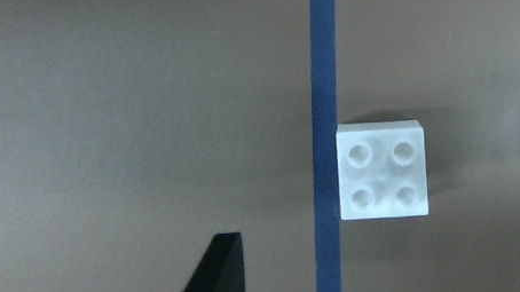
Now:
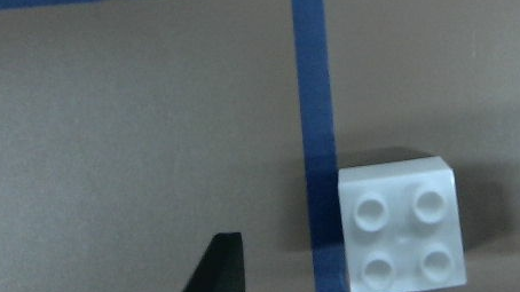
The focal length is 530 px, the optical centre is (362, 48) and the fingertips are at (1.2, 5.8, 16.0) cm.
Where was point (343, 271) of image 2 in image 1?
[336, 199]
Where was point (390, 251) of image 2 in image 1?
[371, 185]
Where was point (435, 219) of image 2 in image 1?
[407, 163]
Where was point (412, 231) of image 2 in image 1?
[389, 171]
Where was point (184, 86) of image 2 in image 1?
[223, 52]
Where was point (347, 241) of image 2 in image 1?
[340, 175]
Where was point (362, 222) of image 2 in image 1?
[352, 162]
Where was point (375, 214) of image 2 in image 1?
[362, 157]
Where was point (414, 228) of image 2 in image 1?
[391, 169]
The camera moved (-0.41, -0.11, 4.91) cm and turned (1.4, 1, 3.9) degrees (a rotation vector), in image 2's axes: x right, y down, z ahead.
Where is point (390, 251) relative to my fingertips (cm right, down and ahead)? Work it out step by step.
Same point in image 1: (371, 185)
Lens distortion: small
Corrected for the turn = (371, 185) rotated by (-1.4, -1, -3.9) degrees = (372, 198)
Shift in y = 198 - 251 = -53 px
Pixels from centre = 198 - 48 = 150 px
Depth = (focal length · move down - pixels from centre · move ahead) / shift = (530 · (-0.11) - 150 · 4.91) / (-53) = (-58.3 - 736.5) / (-53) = -794.8 / (-53) = 15.0 cm
Right of the camera = (x - centre x) · depth / focal length = (390 - 362) · 15.0 / 530 = 0.8 cm
Down from the camera = (y - centre y) · depth / focal length = (251 - 48) · 15.0 / 530 = 5.7 cm
From the fingertips = (right, down, depth) - fingertips = (0.8, 5.7, 15.0) - (1.2, 5.8, 16.0) = (-0.4, -0.1, -1.0) cm
Would closing now pinch that exact spot? yes
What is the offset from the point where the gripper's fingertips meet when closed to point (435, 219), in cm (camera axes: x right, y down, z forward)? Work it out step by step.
Same point in image 1: (407, 163)
Lens distortion: small
Corrected for the turn = (407, 163) rotated by (-1.4, -1, -3.9) degrees = (406, 173)
Shift in y = 173 - 219 = -46 px
Pixels from centre = 173 - 48 = 125 px
Depth = (focal length · move down - pixels from centre · move ahead) / shift = (530 · (-0.11) - 125 · 4.91) / (-46) = (-58.3 - 613.75) / (-46) = -672.05 / (-46) = 14.6 cm
Right of the camera = (x - centre x) · depth / focal length = (435 - 362) · 14.6 / 530 = 2.0 cm
Down from the camera = (y - centre y) · depth / focal length = (219 - 48) · 14.6 / 530 = 4.7 cm
From the fingertips = (right, down, depth) - fingertips = (2.0, 4.7, 14.6) - (1.2, 5.8, 16.0) = (0.8, -1.1, -1.4) cm
Would closing now pinch that exact spot? maybe
